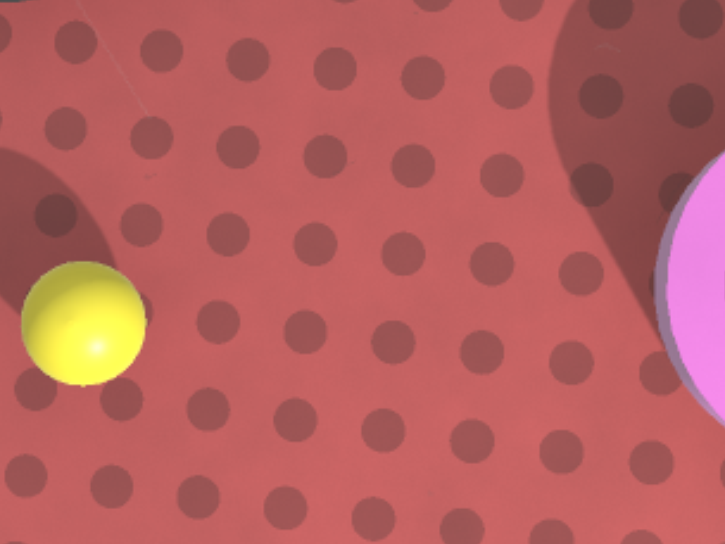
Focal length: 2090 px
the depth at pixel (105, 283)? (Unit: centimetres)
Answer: 65.3
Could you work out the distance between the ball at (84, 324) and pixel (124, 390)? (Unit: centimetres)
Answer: 4.6
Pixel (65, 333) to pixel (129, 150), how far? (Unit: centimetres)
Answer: 7.3
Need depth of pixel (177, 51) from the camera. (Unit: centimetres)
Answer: 68.5
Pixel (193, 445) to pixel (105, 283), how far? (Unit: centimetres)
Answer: 6.6
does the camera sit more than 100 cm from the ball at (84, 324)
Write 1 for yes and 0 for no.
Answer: 0
